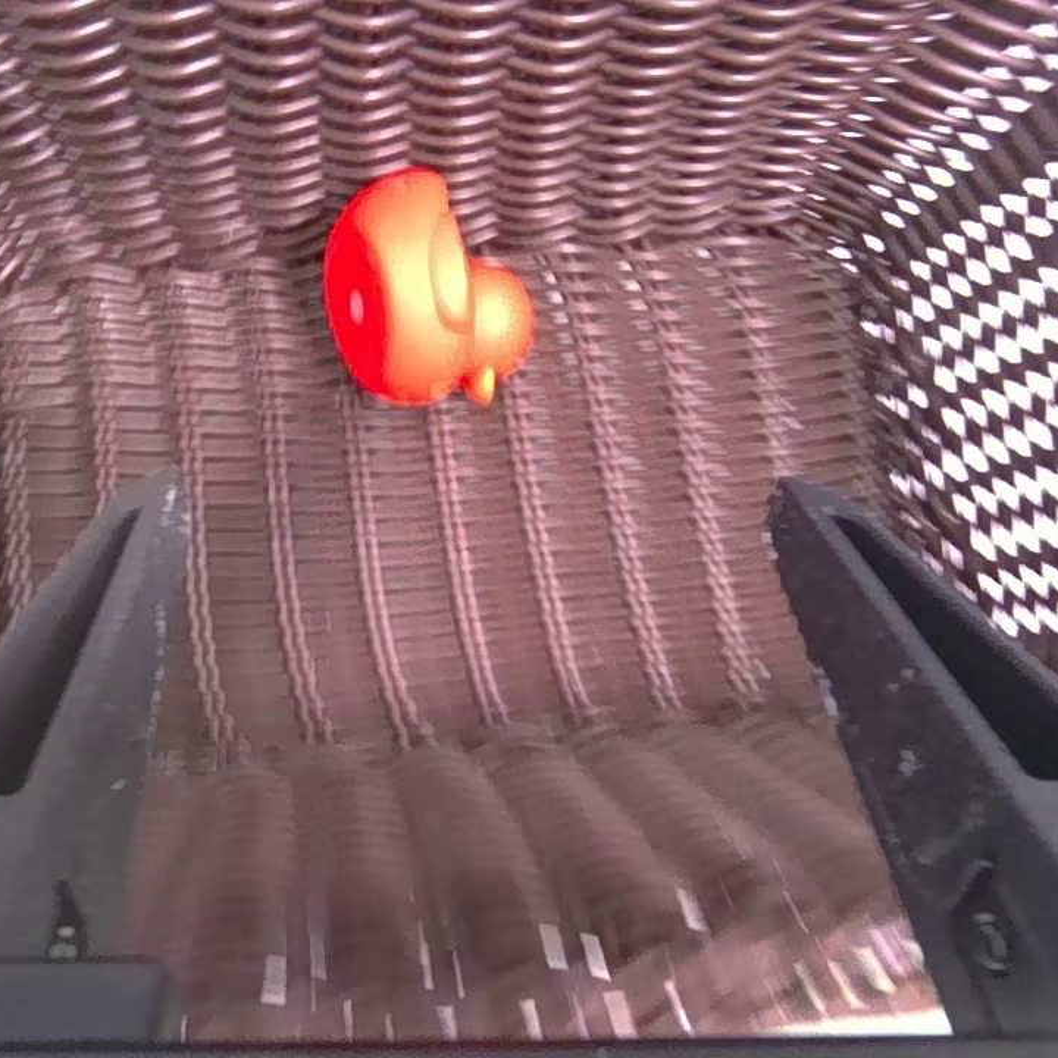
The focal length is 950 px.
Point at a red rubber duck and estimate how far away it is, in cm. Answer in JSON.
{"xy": [426, 306], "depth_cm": 20.8}
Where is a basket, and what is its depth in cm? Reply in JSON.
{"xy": [916, 237], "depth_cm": 23.9}
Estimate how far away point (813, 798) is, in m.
0.187
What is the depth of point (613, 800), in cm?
19.2
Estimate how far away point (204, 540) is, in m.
0.234
